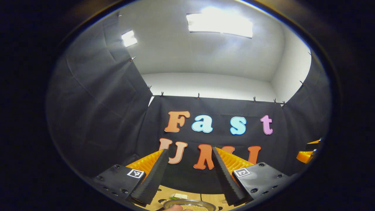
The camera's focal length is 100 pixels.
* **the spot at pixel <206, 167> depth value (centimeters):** 67.5
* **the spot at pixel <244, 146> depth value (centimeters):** 72.5
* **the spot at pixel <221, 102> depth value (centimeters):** 121.7
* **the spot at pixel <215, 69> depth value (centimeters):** 220.0
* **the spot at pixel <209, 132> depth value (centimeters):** 95.5
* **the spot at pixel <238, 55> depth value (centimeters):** 155.1
